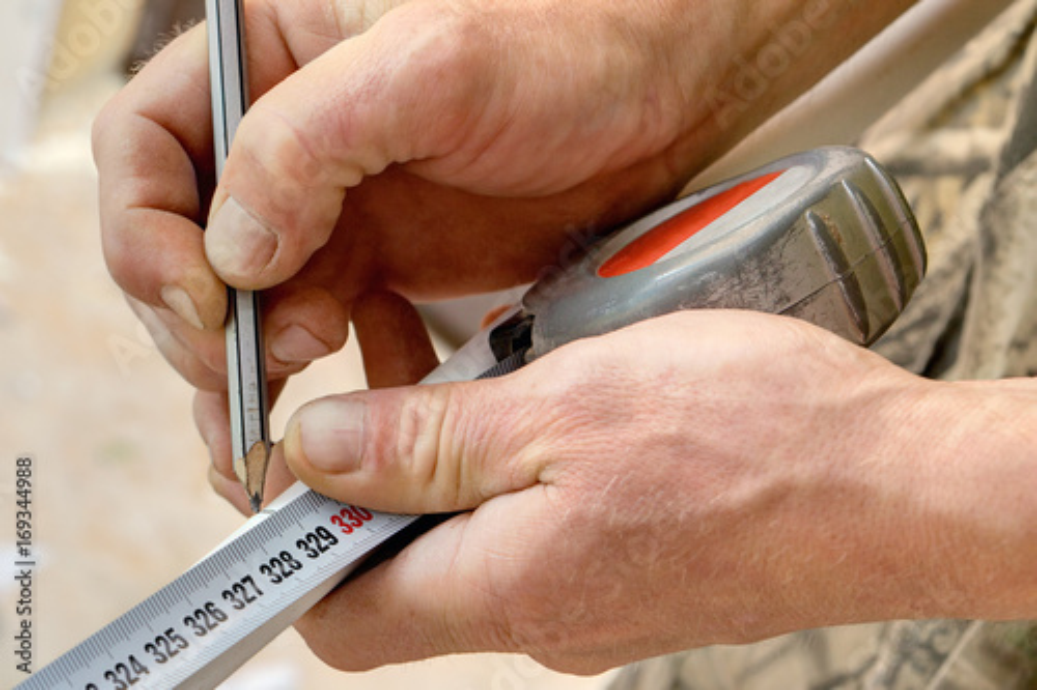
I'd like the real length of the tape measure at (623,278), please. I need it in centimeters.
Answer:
Approximately 22.0 cm
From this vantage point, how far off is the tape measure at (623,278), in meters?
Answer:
Approximately 0.345 m
